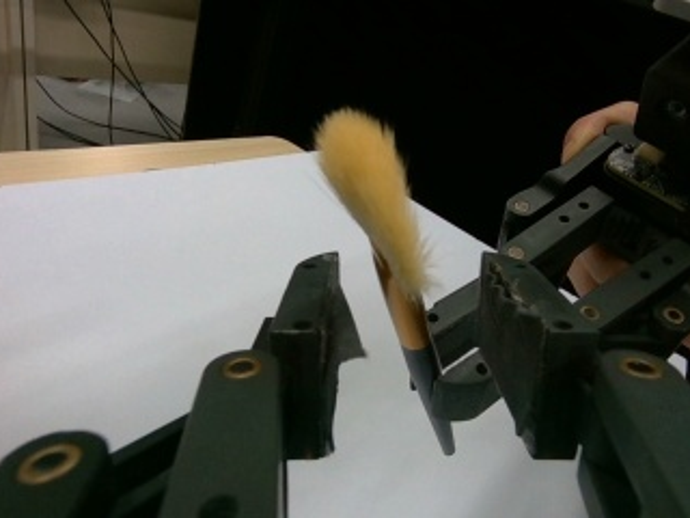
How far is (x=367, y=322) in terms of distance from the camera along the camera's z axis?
0.366m

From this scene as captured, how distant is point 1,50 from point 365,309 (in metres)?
1.503

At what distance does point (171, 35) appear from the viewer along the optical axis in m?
1.615

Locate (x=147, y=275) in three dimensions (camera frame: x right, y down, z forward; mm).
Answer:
(-138, 11, 338)

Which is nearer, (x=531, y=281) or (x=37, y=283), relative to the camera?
(x=531, y=281)

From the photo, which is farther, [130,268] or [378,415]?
[130,268]

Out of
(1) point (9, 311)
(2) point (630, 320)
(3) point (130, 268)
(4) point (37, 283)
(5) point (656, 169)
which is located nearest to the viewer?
(2) point (630, 320)

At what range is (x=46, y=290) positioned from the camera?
11.77 inches

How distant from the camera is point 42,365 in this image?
25.3cm

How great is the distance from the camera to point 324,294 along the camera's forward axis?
0.285 feet

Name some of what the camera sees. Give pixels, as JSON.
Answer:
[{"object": "held brush", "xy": [391, 229]}]

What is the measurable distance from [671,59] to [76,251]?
0.355m

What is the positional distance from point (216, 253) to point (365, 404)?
0.174 m

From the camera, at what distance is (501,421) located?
12.52 inches

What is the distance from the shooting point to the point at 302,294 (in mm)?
87

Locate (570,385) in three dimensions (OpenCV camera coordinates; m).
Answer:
(0.035, 0.020, 0.070)

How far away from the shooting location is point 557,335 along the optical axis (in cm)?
6.8

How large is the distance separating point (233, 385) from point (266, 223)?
0.387m
